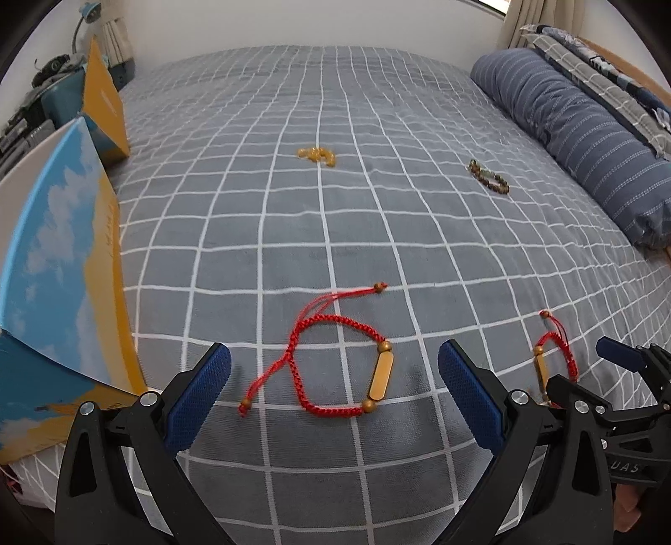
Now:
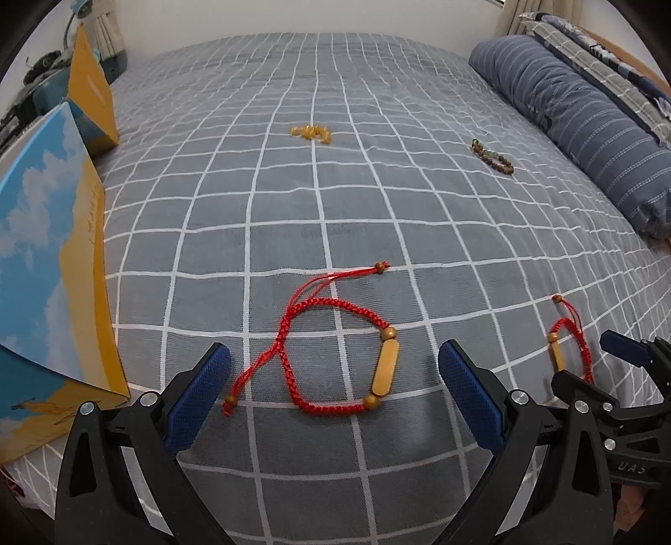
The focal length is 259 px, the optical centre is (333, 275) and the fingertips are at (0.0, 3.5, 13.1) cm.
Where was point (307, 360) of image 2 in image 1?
[314, 368]
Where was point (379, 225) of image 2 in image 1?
[379, 248]
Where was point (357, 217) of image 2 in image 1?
[359, 241]
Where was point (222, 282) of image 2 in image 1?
[237, 298]
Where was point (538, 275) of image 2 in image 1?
[527, 292]
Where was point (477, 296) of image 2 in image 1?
[466, 313]
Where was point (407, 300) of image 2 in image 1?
[402, 317]
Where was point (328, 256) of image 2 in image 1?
[332, 277]
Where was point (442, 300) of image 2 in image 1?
[434, 317]
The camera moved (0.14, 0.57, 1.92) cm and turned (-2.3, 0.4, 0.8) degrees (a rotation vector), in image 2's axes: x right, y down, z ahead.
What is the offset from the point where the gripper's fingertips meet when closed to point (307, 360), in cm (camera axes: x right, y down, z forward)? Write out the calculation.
Same point in image 1: (314, 368)
Lens distortion: small
Corrected for the turn = (314, 368) rotated by (2.3, -0.4, -0.8) degrees = (314, 357)
Disparity in x = 314 − 307 = 7 px, too small to triangulate
Estimated depth ≈ 12.4 cm
Right of the camera = (x − centre x) × depth / focal length = (307 − 333) × 12.4 / 259 = -1.2 cm
Down from the camera = (y − centre y) × depth / focal length = (360 − 275) × 12.4 / 259 = 4.1 cm
Offset = (right, down, depth) − fingertips = (-1.2, 4.1, 12.4) − (0.0, 3.5, 13.1) = (-1.2, 0.6, -0.7) cm
Between the fingers? yes
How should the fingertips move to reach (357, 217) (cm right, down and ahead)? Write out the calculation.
Same point in image 1: (359, 241)
Lens distortion: small
Corrected for the turn = (359, 241) rotated by (2.3, -0.4, -0.8) degrees = (357, 230)
Disparity in y = 230 − 217 = 13 px
Pixels from centre = 230 − 275 = -45 px
Depth = (focal length × move down − pixels from centre × move ahead) / disparity = (259 × 0.57 − (-45) × 1.92) / 13 = (147.63 − (-86.4)) / 13 = 234.03 / 13 = 18.0 cm
Right of the camera = (x − centre x) × depth / focal length = (357 − 333) × 18.0 / 259 = 1.7 cm
Down from the camera = (y − centre y) × depth / focal length = (217 − 275) × 18.0 / 259 = -4.0 cm
Offset = (right, down, depth) − fingertips = (1.7, -4.0, 18.0) − (0.0, 3.5, 13.1) = (1.7, -7.5, 4.9) cm
Between the fingers? no
